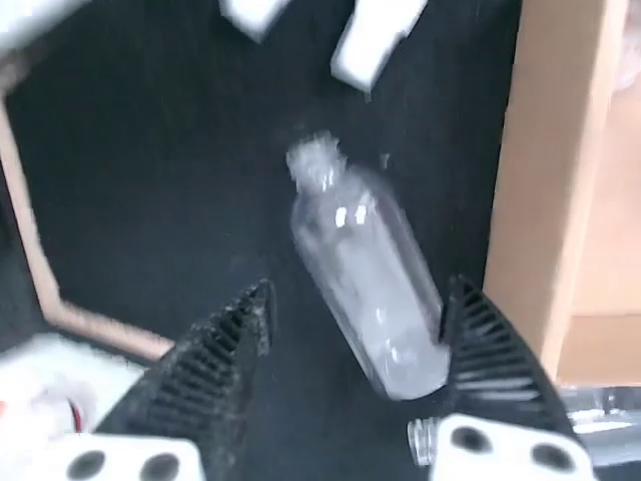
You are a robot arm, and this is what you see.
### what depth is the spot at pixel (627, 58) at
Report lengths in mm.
187 mm

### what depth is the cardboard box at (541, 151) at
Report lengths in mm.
162 mm

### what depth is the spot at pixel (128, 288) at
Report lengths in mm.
202 mm

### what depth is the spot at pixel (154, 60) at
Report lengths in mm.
173 mm

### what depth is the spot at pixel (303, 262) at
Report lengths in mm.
205 mm

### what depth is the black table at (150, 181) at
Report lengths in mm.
188 mm

